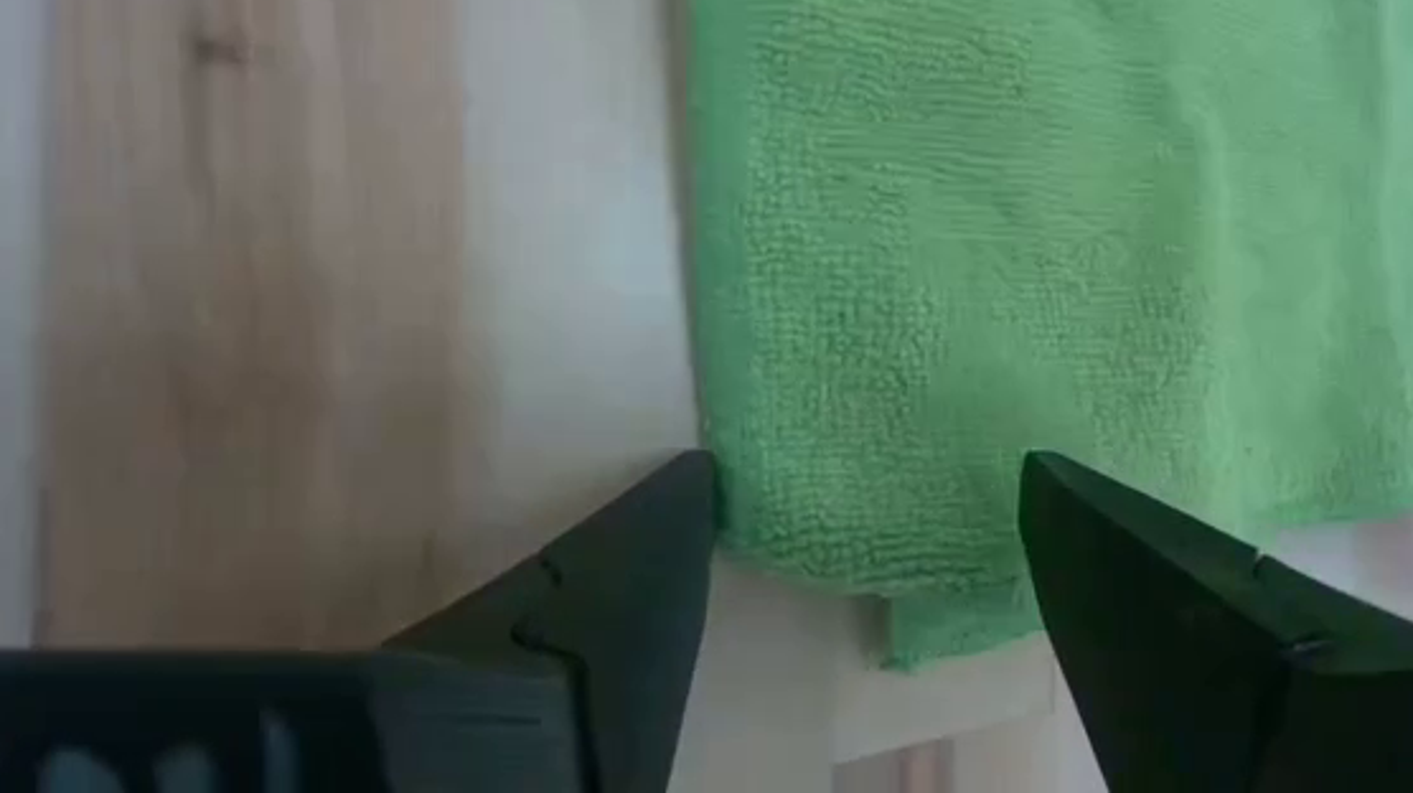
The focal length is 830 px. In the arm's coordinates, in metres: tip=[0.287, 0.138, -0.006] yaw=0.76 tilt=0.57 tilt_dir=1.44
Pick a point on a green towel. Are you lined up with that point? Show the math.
Green towel: at (1147, 207)
Where the gripper would land: (844, 469)
Error right in the picture ≈ 0.059 m
Error up in the picture ≈ 0.040 m
Picture right, in the arm's axes = (cos(yaw), sin(yaw)) = (cos(0.76), sin(0.76)) = (0.725, 0.689)
Picture up, in the arm's axes = (-sin(yaw), cos(yaw)) = (-0.689, 0.725)
Move = error right × picture right + error up × picture up = 0.059 × (0.725, 0.689) + 0.040 × (-0.689, 0.725) = (0.015, 0.070) m
Goal = tip + move = (0.287, 0.138) + (0.015, 0.070) = (0.302, 0.208) m
Length of the move = √(0.015² + 0.070²) = 0.072 m
Lined up (within 0.02 m)? 0.072 ≥ 0.02, so no
